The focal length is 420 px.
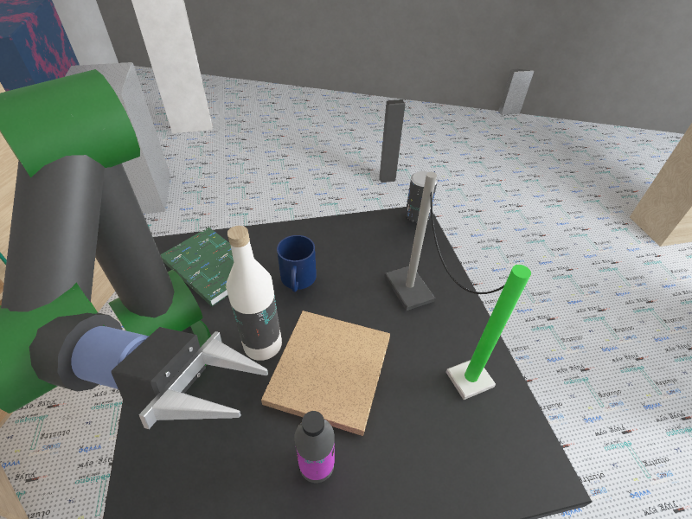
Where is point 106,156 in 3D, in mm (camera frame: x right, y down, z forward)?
(-267, -115, 465)

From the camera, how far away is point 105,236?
53.5 centimetres

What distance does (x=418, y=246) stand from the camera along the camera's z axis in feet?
2.729

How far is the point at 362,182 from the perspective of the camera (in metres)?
2.425

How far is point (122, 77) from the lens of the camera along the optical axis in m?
1.861

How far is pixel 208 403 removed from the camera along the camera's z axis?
360 mm

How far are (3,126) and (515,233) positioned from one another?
6.958ft

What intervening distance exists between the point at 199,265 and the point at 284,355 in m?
0.320

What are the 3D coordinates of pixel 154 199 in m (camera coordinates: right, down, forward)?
(-0.983, -0.309, 2.140)

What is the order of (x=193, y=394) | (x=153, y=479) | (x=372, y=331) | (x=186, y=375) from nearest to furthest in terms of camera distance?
1. (x=186, y=375)
2. (x=153, y=479)
3. (x=193, y=394)
4. (x=372, y=331)

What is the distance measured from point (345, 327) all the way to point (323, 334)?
4.6 cm

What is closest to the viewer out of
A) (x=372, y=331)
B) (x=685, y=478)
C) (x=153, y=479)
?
(x=153, y=479)

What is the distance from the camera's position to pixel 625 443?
1.416 m

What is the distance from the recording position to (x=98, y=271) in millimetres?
1704

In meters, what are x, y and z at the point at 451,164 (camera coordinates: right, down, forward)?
(0.649, -0.585, 2.575)

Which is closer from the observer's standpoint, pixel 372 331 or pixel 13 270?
pixel 13 270

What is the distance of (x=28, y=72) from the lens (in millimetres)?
1565

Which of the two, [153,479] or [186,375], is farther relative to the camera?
[153,479]

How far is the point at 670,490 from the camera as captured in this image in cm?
131.6

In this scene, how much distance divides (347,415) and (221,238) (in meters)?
0.535

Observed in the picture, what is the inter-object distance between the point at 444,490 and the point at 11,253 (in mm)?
660

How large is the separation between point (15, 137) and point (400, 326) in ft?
2.259
